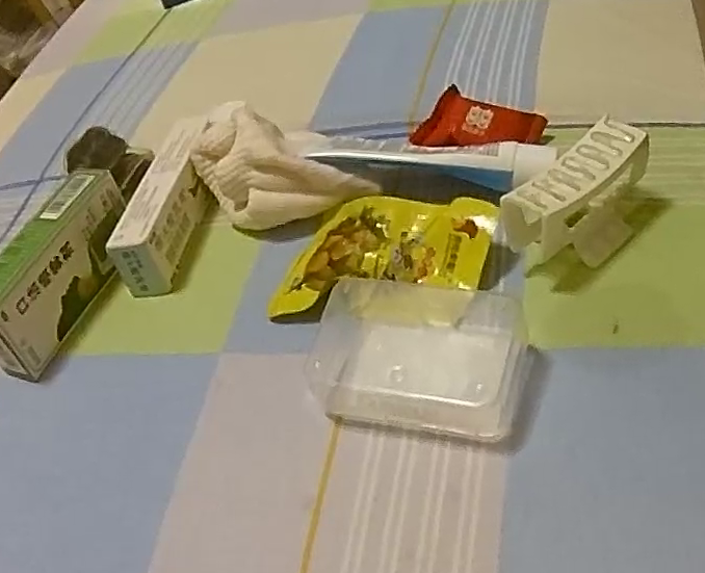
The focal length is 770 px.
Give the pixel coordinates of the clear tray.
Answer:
[424,364]

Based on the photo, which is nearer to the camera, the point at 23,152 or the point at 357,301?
the point at 357,301

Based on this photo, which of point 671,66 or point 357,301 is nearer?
point 357,301

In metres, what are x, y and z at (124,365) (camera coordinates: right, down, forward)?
(-0.122, 0.039, 0.403)

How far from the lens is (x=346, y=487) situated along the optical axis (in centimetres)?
31.5

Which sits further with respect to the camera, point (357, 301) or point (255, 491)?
point (357, 301)

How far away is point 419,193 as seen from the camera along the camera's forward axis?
425mm

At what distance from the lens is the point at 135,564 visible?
1.030ft

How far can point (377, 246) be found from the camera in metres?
0.392

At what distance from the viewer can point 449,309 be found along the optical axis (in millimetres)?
361

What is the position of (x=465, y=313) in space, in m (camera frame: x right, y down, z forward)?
(0.052, 0.012, 0.357)

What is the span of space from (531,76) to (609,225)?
165 mm

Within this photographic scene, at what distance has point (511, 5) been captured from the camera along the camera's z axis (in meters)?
0.575

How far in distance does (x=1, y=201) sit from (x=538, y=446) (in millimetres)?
460

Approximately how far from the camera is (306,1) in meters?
0.661

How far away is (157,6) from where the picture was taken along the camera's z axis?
0.747m

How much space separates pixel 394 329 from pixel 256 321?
7.8 centimetres

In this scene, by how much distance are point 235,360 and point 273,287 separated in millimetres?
49
